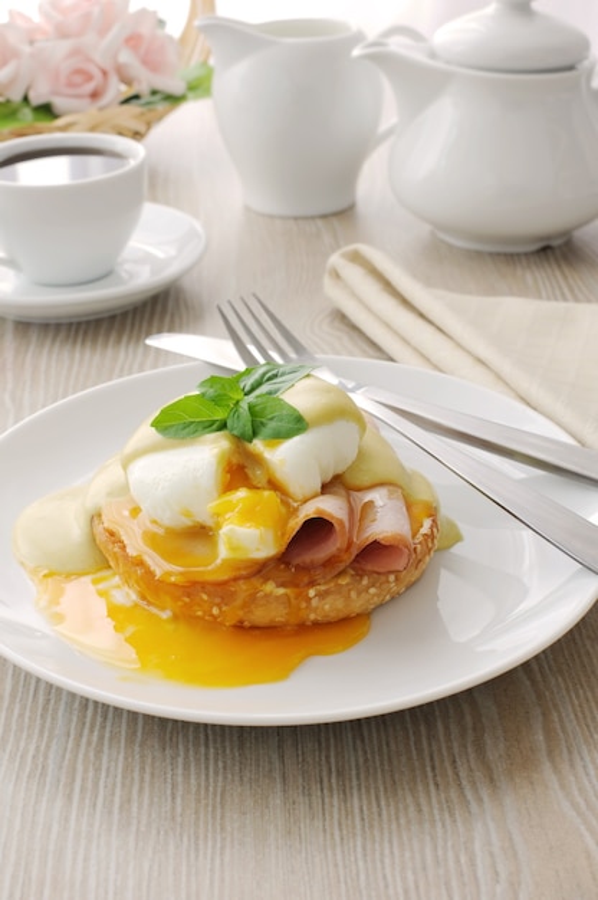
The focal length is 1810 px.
<question>What is the direct line distance between the eggs benedict near (x=247, y=508) and the green herb garnish near (x=237, y=406)?</question>
<answer>0.04 meters</answer>
<question>How distant is point (x=46, y=749) from the toasted bun near (x=269, y=585)?</question>
<answer>0.09 meters</answer>
<question>Need depth of the green herb garnish near (x=237, y=406) from the camera.</question>
<answer>0.63 meters</answer>
<question>The toasted bun near (x=269, y=585) is how far from the camera?</question>
<answer>0.61 meters</answer>
